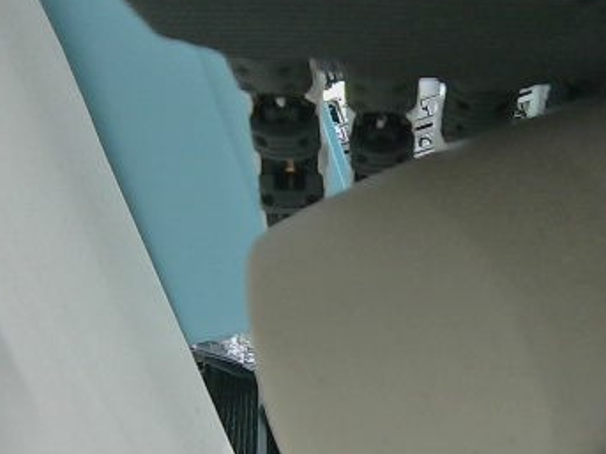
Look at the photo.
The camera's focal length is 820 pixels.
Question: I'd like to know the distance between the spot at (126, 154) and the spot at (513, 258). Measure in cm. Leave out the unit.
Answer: 38.0

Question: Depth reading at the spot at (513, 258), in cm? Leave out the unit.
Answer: 10.9

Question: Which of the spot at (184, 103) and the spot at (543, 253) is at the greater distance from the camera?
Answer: spot at (184, 103)

